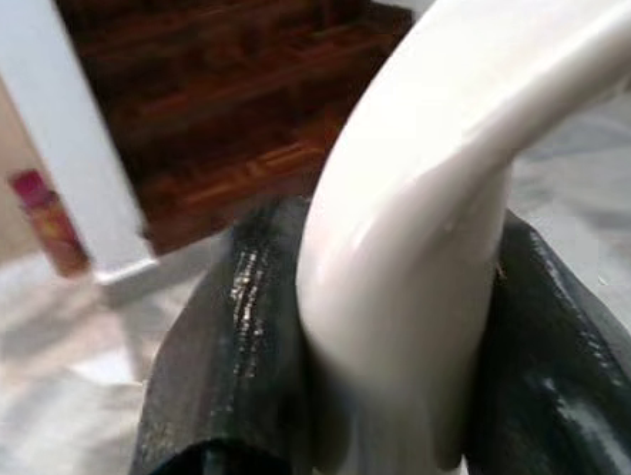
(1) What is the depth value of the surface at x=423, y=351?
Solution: 6.0 centimetres.
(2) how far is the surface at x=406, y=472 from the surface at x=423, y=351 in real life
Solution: 2.0 centimetres.
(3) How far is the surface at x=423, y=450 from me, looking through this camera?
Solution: 7.0 centimetres.
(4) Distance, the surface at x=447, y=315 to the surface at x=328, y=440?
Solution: 2.2 centimetres.
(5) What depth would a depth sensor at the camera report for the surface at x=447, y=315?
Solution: 5.9 centimetres.
